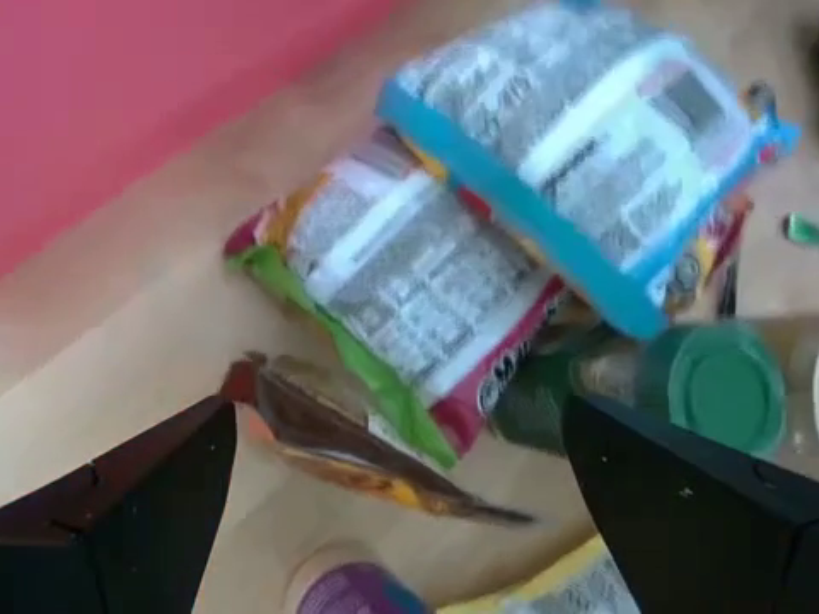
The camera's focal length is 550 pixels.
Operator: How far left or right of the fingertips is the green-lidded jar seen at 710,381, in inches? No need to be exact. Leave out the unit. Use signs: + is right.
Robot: 4
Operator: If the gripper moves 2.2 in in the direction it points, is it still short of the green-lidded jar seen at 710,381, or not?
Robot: No
